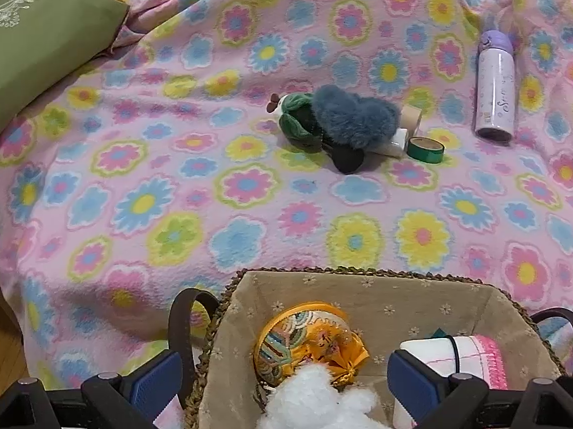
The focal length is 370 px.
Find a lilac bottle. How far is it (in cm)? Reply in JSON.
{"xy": [496, 87], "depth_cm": 45.6}
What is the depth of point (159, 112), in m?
0.477
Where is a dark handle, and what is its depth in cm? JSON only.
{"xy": [184, 323], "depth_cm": 19.3}
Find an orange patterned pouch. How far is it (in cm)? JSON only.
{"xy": [309, 343], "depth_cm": 25.8}
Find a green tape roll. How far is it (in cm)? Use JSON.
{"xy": [426, 150], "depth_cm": 42.1}
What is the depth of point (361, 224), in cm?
32.5
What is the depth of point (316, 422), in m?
0.227
